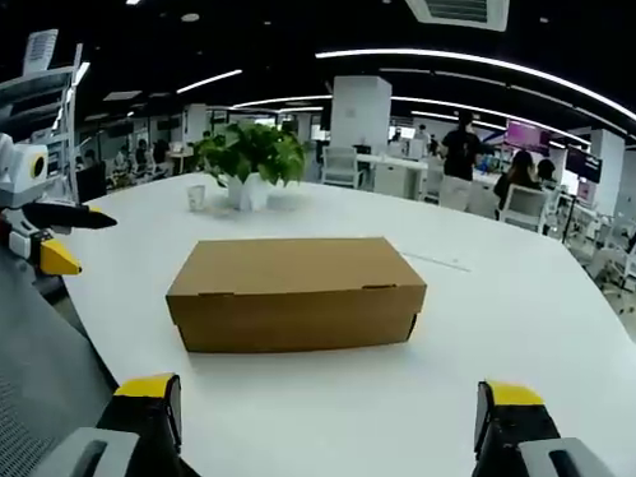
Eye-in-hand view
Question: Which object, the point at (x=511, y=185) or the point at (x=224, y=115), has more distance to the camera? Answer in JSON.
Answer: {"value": "point at (x=224, y=115)"}

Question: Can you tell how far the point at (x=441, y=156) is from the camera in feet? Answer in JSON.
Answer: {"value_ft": 8.8}

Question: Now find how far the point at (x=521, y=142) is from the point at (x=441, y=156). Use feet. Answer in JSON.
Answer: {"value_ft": 3.8}

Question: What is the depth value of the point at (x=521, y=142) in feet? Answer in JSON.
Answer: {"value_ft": 8.0}

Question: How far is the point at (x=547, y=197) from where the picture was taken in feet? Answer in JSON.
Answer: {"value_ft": 6.1}

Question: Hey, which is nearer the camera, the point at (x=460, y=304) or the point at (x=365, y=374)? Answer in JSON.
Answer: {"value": "point at (x=365, y=374)"}

